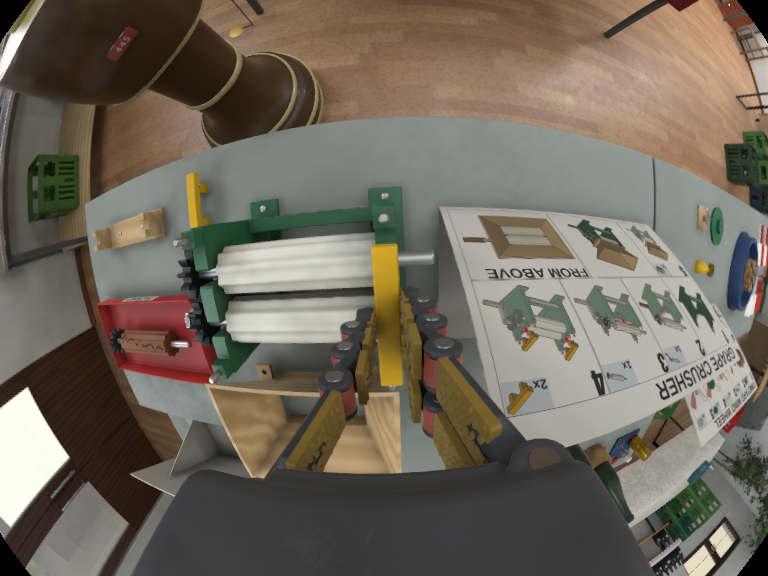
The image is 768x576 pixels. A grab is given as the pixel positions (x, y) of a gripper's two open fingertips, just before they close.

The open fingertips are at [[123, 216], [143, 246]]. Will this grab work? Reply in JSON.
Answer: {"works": true}

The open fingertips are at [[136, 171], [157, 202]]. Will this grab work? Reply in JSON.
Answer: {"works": false, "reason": "finger_hits_object"}

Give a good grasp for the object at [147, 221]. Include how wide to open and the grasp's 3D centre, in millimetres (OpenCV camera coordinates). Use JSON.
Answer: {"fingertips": [[131, 211], [136, 249]], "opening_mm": 73, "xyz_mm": [-472, -108, 358]}

